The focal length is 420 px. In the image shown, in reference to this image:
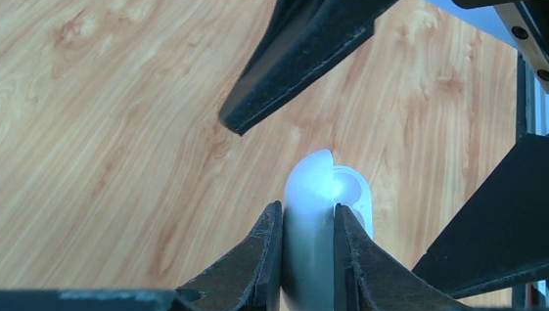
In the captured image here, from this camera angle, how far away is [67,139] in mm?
407

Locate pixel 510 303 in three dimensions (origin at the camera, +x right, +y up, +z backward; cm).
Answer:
(26.4, -16.6, -44.5)

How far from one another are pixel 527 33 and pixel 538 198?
53 millimetres

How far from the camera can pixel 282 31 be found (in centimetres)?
11.2

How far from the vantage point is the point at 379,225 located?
449 mm

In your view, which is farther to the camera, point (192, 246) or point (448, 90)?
point (448, 90)

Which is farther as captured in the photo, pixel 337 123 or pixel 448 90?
pixel 448 90

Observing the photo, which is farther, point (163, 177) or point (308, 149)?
point (308, 149)

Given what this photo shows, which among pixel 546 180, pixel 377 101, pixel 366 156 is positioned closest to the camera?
pixel 546 180

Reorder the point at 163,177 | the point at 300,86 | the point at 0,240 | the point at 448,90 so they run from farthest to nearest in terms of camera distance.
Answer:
the point at 448,90, the point at 163,177, the point at 0,240, the point at 300,86

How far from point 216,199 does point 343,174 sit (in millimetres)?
266

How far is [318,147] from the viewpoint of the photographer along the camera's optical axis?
477 millimetres

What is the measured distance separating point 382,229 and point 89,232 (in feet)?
0.928

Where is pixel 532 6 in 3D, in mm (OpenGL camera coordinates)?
(80, 46, -123)

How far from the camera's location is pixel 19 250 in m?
0.352

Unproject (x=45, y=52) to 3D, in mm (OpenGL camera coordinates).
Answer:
(-227, 103, -444)

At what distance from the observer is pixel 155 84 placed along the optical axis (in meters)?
0.460

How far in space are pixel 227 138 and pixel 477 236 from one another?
33.8 cm

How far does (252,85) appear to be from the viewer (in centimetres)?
10.2

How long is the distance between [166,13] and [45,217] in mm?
270

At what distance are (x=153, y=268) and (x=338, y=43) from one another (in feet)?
1.078

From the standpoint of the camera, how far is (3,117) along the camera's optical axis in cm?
40.1

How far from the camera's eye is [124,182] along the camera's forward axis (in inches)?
15.79
